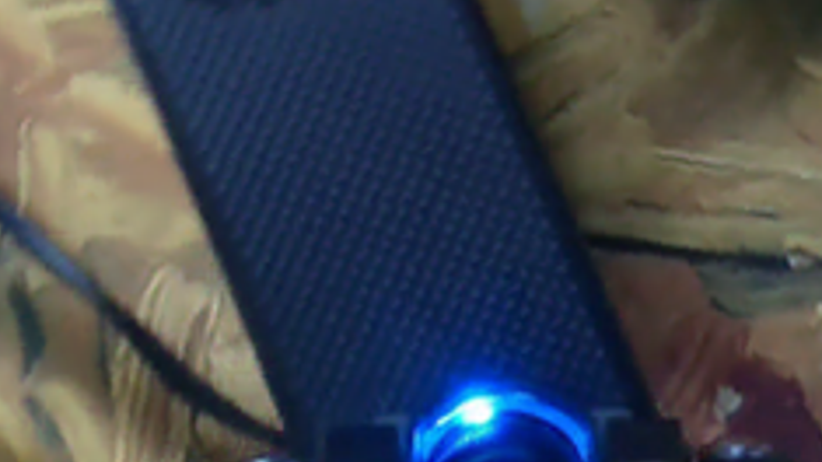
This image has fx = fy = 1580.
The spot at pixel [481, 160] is 0.050 metres above the table.
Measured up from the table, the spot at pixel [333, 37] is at 0.052 metres.
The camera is 0.317 metres above the table.
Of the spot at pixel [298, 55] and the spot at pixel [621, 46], the spot at pixel [621, 46] is lower.
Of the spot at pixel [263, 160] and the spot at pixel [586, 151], the spot at pixel [263, 160] is higher.
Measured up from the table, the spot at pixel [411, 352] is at 0.051 metres.
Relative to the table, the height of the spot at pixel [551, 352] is 0.050 metres.
